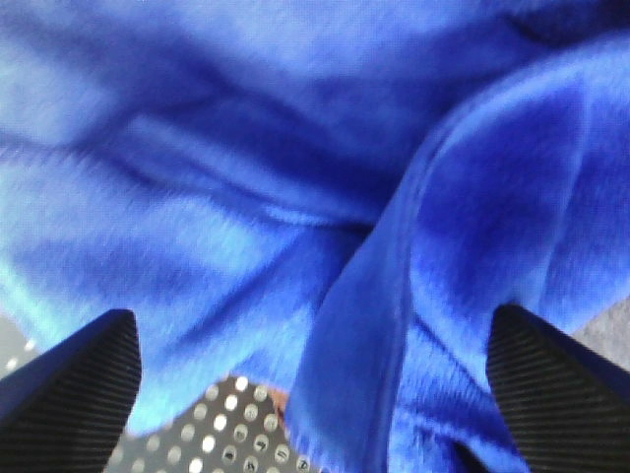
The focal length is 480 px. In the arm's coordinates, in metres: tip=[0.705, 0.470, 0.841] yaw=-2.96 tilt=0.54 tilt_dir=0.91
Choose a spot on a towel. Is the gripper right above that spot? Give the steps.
Towel: at (296, 177)
Spot straight below the gripper: (312, 342)
Gap right in the image ≈ -0.023 m
Gap up in the image ≈ 0.017 m
Image right, in the arm's axes = (cos(yaw), sin(yaw)) = (cos(-2.96), sin(-2.96)) = (-0.984, -0.181)
Image up, in the arm's axes = (-sin(yaw), cos(yaw)) = (0.181, -0.984)
Move = gap right * image right + gap up * image up = -0.023 * (-0.984, -0.181) + 0.017 * (0.181, -0.984) = (0.026, -0.013) m
Target = tip + move = (0.705, 0.470) + (0.026, -0.013) = (0.731, 0.457) m
Distance to move = sqrt(0.026^2 + (-0.013)^2) = 0.029 m
Lined up (within 0.02 m)? 0.029 >= 0.02, so no
